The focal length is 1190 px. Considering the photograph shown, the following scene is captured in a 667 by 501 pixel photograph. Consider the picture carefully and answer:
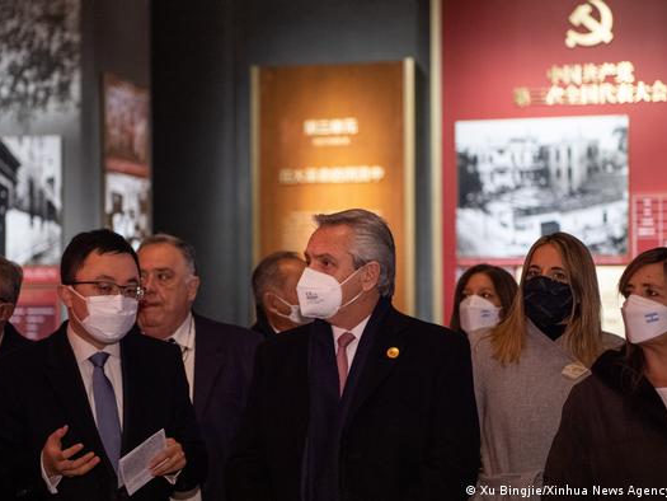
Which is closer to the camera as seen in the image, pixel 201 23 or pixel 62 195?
pixel 62 195

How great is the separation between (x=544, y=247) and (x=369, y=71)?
4.23 meters

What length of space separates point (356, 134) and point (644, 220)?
6.88ft

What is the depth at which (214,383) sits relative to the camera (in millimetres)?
4704

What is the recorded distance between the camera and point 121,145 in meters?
7.90

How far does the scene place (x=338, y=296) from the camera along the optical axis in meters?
3.66

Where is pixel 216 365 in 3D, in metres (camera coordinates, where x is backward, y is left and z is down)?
(-4.73, 0.47, 0.46)

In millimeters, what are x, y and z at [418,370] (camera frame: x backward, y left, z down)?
(-3519, -252, 356)

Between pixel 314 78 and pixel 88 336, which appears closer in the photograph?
pixel 88 336

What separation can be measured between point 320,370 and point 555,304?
1072 mm

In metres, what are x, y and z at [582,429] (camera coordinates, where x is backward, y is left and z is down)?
(-3.50, -0.74, 0.53)

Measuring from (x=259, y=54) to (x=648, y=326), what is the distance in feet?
19.4

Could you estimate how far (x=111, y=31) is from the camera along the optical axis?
7.87 m

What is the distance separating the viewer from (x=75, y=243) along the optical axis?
12.1 feet

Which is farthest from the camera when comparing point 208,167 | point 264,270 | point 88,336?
point 208,167

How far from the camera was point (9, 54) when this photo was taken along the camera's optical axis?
24.7 ft

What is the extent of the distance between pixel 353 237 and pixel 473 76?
197 inches

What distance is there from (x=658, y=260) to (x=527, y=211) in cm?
459

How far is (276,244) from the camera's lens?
28.5ft

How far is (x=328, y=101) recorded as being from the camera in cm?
854

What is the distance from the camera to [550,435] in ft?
12.9

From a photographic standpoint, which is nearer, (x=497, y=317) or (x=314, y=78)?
(x=497, y=317)

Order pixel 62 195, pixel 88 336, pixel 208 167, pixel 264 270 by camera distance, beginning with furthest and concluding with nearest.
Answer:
1. pixel 208 167
2. pixel 62 195
3. pixel 264 270
4. pixel 88 336
